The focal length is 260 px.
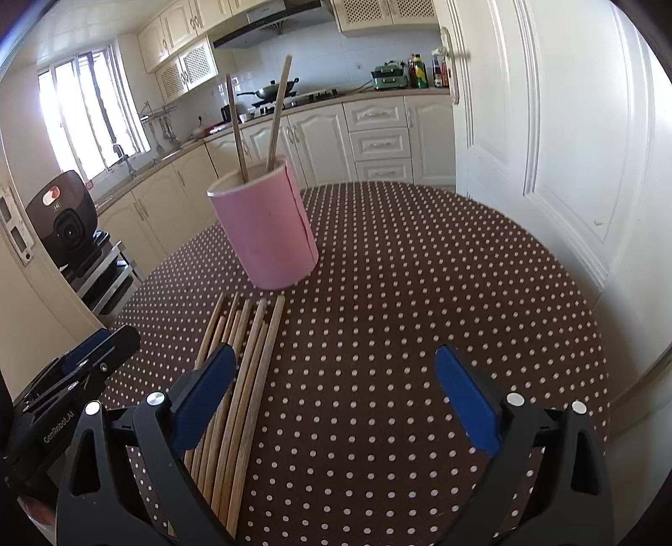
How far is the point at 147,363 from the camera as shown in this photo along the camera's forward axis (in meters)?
0.213

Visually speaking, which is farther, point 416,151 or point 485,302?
point 416,151

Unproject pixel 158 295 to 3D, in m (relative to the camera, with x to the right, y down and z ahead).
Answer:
(-0.246, 0.030, 0.300)

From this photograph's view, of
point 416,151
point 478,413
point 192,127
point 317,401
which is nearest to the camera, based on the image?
point 478,413

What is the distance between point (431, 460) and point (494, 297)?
14.0cm

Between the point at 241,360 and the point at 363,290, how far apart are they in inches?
4.85

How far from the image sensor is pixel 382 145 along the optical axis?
1.595 metres

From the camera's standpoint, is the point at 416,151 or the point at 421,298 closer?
the point at 421,298

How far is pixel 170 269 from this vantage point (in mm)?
342

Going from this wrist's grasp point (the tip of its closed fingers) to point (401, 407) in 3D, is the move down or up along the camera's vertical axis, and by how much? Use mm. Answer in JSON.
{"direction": "down", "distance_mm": 49}

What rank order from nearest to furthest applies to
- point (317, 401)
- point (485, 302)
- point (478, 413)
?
point (478, 413)
point (317, 401)
point (485, 302)

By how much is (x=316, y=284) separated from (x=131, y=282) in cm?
89.5

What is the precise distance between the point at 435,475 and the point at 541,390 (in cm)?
9.2

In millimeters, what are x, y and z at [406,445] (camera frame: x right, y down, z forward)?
(43, 104, 128)

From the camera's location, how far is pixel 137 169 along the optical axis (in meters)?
1.634

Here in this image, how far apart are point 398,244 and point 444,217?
0.078 metres

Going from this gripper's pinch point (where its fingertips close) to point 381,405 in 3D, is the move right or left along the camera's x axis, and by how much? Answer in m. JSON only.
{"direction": "right", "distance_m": 0.028}

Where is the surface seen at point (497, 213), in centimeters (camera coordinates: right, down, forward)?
(20.3, -7.5, 27.4)

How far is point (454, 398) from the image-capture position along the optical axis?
8.7 cm

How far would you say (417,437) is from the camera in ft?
0.426

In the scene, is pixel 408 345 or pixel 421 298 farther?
pixel 421 298

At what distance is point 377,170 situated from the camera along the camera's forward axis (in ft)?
5.706

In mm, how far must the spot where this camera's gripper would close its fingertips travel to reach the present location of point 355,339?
69

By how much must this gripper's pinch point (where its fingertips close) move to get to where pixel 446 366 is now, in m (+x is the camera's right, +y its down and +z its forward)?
(0.046, 0.003, -0.030)

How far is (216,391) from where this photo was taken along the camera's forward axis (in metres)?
0.088

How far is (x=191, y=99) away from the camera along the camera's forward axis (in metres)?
1.956

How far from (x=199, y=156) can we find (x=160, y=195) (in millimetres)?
538
